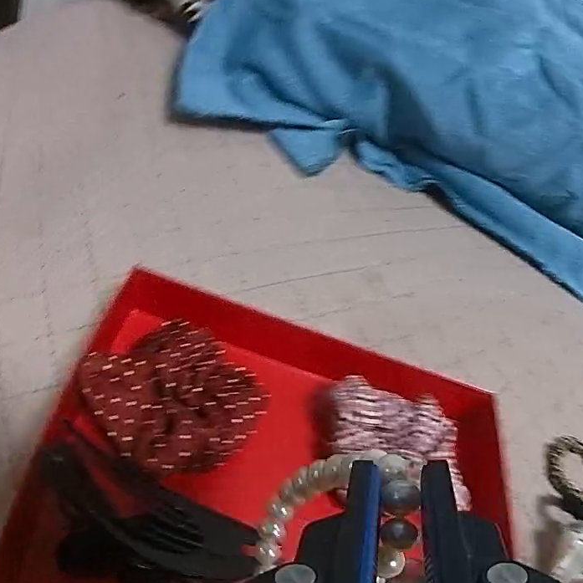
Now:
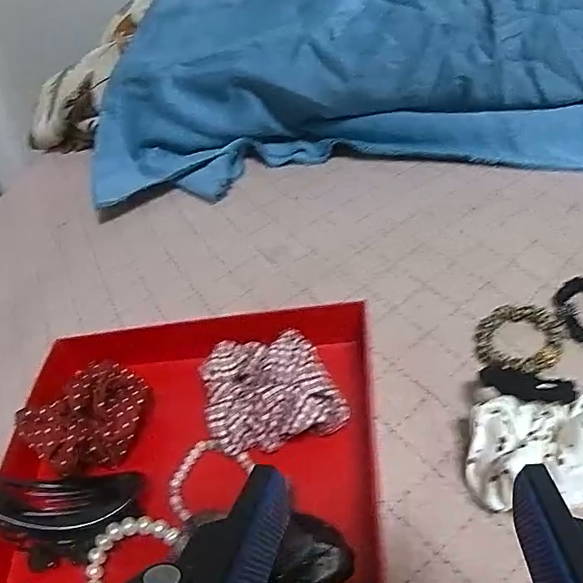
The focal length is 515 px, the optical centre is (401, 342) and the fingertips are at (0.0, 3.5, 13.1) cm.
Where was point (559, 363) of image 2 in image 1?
out of view
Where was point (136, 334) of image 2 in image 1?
[237, 311]
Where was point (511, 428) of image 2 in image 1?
out of view
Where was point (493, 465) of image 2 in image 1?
out of view
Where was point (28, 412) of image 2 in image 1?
[102, 365]
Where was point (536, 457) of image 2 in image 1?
out of view
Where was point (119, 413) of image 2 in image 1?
[233, 418]
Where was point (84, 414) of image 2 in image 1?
[177, 397]
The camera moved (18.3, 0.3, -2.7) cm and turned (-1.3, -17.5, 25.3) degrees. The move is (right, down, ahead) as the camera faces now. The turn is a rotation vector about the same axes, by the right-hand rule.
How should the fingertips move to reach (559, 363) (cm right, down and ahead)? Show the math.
In image 1: out of view, so can't triangulate
Depth by eye ~ 31.9 cm
Right of the camera ~ 10.1 cm
Down from the camera ~ 1.3 cm
Offset = (right, down, depth) - fingertips = (10.1, 1.3, 31.9) - (0.0, 3.5, 13.1) = (10.1, -2.2, 18.8) cm
Between the fingers? no
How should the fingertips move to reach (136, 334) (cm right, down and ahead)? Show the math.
In image 1: (237, 311)
Lens distortion: too large to triangulate
Depth by eye ~ 31.9 cm
Right of the camera ~ -18.1 cm
Down from the camera ~ -0.5 cm
Offset = (right, down, depth) - fingertips = (-18.1, -0.5, 31.9) - (0.0, 3.5, 13.1) = (-18.1, -4.0, 18.8) cm
Between the fingers? no
